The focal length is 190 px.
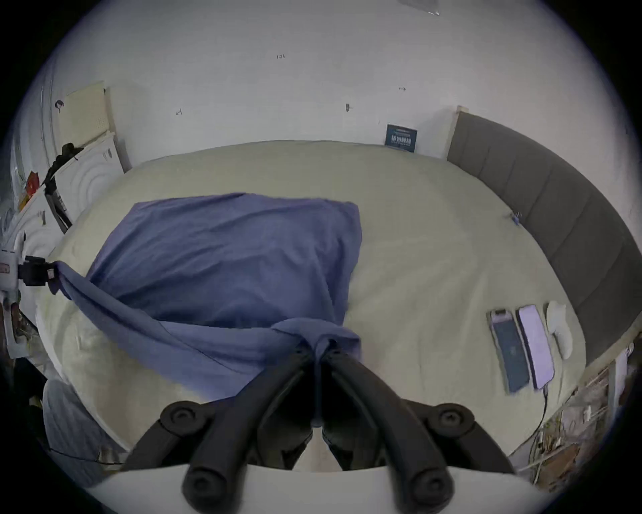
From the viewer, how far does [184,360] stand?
0.143 m

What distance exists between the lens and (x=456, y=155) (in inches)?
27.49

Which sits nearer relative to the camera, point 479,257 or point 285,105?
point 479,257

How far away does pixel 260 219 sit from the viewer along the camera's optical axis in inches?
12.01

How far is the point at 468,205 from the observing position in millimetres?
415

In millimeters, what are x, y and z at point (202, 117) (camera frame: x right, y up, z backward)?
(-668, 784, -734)

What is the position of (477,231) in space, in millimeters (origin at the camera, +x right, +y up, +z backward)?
(363, 60, -342)

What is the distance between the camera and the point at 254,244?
0.261 metres

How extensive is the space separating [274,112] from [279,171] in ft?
1.838

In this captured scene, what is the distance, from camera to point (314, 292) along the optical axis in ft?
0.698

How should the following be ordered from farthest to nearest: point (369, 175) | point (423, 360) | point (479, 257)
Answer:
point (369, 175)
point (479, 257)
point (423, 360)

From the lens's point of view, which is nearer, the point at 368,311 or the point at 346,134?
the point at 368,311

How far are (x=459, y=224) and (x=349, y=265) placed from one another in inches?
12.19

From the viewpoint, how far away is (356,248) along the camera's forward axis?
0.278 meters

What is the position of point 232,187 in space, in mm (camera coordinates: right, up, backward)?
(-232, 183, -443)

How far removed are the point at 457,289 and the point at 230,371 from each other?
1.068 ft

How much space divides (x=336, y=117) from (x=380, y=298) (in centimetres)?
93.5

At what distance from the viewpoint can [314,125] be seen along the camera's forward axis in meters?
0.822

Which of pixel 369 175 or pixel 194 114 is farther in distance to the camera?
pixel 194 114

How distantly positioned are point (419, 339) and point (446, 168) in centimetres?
75.7

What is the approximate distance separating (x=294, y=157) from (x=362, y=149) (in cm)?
32.5

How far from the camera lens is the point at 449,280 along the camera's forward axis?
0.261 metres

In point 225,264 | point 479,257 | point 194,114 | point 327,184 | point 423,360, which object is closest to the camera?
point 423,360
